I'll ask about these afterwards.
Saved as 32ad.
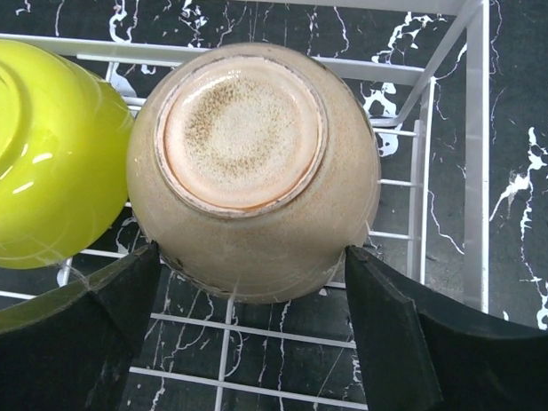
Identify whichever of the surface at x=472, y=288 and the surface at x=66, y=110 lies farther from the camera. the surface at x=66, y=110
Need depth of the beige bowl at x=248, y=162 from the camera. 120 mm
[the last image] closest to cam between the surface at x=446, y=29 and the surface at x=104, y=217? the surface at x=104, y=217
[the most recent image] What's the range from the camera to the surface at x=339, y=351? 215 mm
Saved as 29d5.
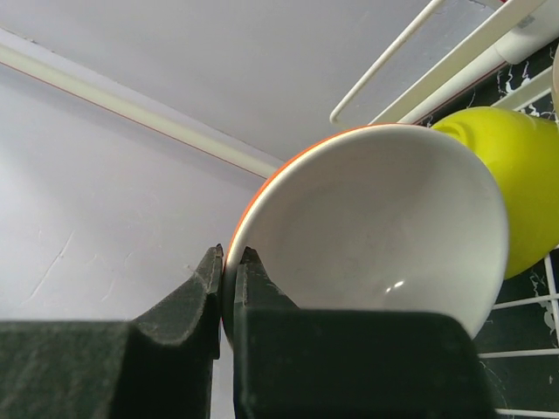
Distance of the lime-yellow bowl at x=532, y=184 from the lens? 194 mm
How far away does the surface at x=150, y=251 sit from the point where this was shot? 541 mm
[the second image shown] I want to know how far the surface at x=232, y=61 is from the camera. 534 mm
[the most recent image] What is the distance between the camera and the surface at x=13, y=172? 493 mm
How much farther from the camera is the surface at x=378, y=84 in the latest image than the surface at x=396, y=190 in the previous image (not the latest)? 281 mm
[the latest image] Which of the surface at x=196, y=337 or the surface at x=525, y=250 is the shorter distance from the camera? the surface at x=196, y=337
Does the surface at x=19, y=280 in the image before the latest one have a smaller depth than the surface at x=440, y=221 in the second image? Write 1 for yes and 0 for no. 0
